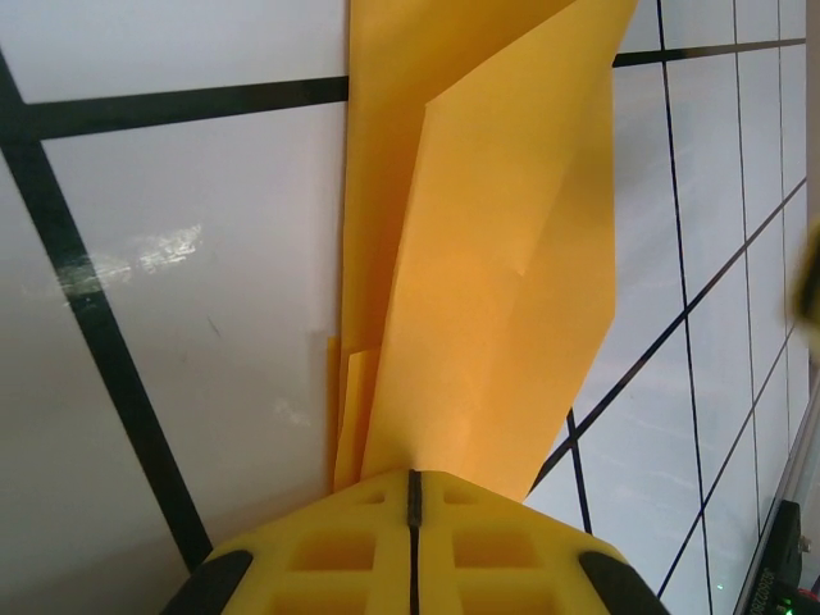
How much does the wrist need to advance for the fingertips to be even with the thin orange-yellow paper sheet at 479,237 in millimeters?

23 mm

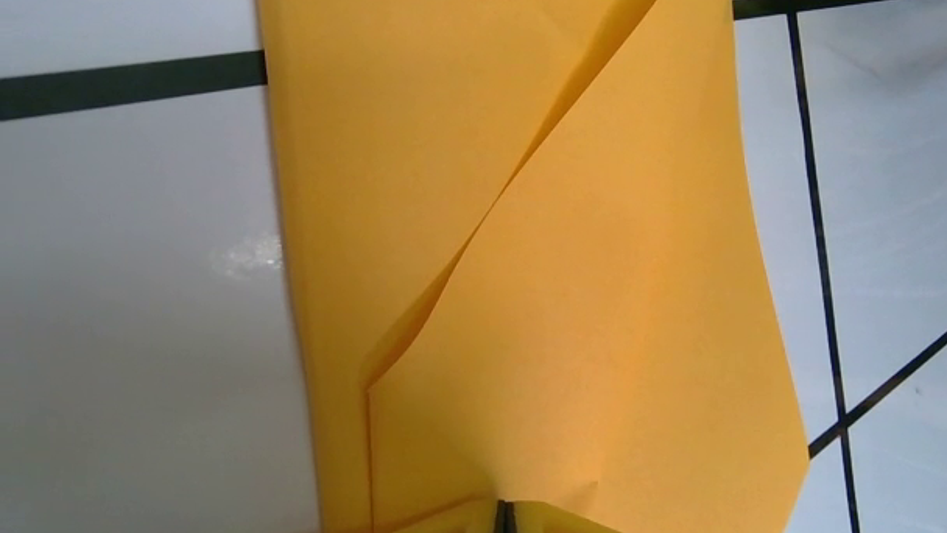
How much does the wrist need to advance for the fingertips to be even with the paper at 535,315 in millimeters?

16 mm

